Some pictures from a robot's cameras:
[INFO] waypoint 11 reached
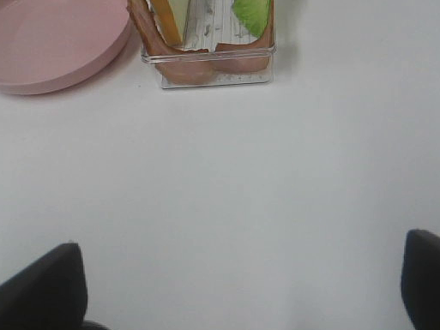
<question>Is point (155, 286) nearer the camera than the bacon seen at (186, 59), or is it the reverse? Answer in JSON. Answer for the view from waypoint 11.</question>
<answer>{"answer": "point (155, 286)"}</answer>
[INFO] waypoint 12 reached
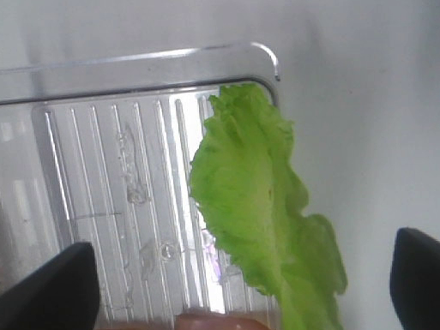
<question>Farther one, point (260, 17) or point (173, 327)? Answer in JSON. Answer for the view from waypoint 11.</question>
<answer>{"answer": "point (260, 17)"}</answer>
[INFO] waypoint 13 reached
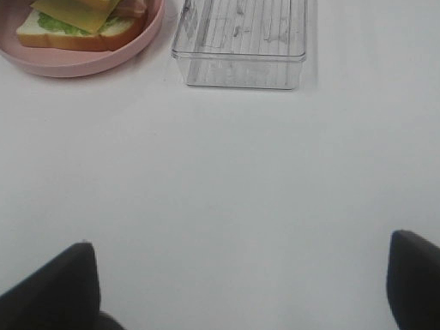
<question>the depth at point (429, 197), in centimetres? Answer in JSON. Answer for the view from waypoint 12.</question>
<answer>{"answer_cm": 18.8}</answer>
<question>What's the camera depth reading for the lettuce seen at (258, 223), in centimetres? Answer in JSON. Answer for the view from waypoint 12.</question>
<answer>{"answer_cm": 19.7}</answer>
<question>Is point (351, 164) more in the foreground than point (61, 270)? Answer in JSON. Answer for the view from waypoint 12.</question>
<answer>{"answer": false}</answer>
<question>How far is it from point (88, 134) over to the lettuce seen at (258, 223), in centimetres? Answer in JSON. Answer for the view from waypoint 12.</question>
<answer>{"answer_cm": 9.3}</answer>
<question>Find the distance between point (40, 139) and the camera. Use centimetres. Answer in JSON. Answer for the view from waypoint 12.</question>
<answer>{"answer_cm": 21.9}</answer>
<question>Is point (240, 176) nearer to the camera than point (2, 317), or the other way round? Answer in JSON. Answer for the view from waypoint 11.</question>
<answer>{"answer": "point (2, 317)"}</answer>
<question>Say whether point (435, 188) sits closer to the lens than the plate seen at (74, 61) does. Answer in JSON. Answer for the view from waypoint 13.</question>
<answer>{"answer": true}</answer>
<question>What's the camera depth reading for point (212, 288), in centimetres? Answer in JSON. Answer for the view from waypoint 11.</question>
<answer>{"answer_cm": 33.6}</answer>
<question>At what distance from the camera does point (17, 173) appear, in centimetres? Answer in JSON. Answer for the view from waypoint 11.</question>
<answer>{"answer_cm": 42.2}</answer>
